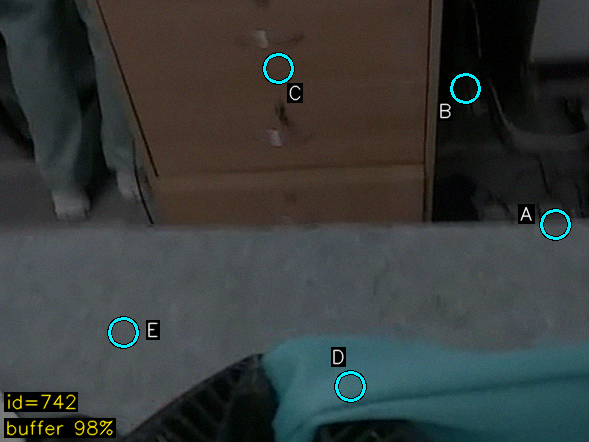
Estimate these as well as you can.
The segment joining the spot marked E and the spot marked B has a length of 153.8 centimetres.
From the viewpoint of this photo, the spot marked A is 38.3 centimetres away.
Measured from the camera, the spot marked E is 35.8 centimetres away.
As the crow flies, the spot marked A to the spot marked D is 30.4 centimetres.
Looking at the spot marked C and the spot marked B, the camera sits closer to the spot marked C.
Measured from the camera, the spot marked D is 11.4 centimetres away.
